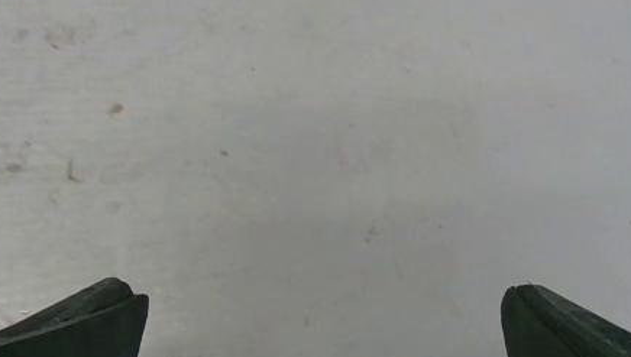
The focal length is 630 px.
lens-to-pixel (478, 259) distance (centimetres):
25
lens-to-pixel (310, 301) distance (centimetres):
23
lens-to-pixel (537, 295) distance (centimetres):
13
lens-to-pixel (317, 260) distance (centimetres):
23
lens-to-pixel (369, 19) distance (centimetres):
27
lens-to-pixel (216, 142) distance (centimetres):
24
